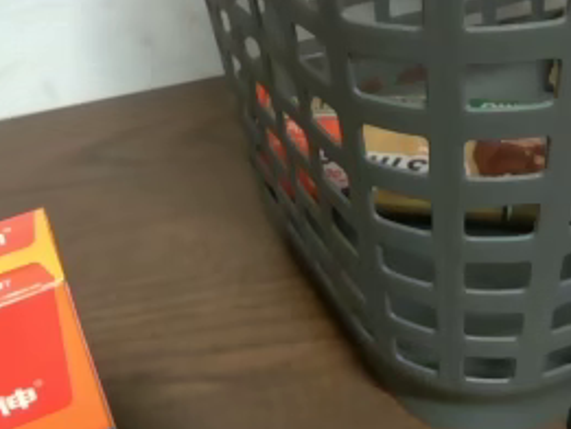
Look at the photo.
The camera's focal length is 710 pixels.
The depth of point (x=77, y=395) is nineteen centimetres.
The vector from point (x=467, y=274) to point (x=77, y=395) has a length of thirteen centimetres.
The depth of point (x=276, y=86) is twenty-seven centimetres.
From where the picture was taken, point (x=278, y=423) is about thirty-one centimetres away.
